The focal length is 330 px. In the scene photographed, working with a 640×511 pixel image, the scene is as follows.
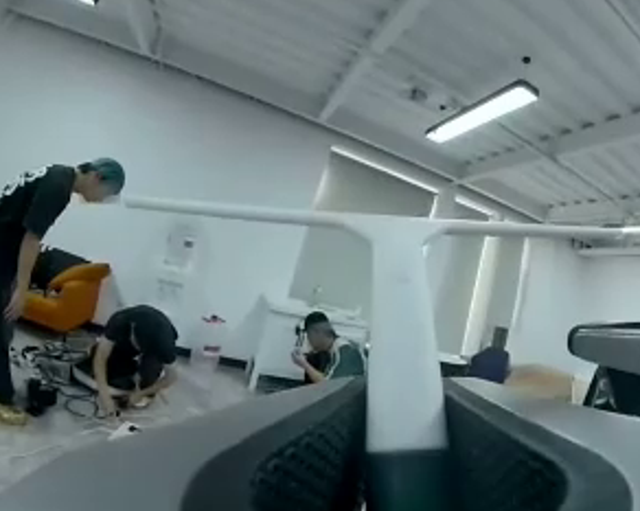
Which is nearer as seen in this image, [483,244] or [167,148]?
[167,148]

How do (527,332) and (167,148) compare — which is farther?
(527,332)

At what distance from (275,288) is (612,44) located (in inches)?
139.38

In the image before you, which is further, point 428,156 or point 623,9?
point 428,156

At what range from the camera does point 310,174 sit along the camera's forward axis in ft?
11.792

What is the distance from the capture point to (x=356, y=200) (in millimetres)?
3777

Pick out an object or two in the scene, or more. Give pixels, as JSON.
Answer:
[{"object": "slim handle", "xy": [404, 312]}, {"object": "long blade", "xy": [283, 216]}]

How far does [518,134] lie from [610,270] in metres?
3.293

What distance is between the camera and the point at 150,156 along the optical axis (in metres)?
3.153

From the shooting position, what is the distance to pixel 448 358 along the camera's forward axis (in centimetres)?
360.7

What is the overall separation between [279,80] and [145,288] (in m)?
2.426

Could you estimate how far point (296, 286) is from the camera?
3612 millimetres

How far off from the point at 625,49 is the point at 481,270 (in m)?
3.460

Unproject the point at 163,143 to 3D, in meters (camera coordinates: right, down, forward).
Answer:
(-1.590, -1.057, 3.175)

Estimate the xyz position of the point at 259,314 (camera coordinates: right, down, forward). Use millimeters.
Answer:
(-625, 608, 3505)

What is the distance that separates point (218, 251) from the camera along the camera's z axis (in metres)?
3.368

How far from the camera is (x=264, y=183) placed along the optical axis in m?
3.466

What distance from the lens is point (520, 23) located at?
4.639 ft
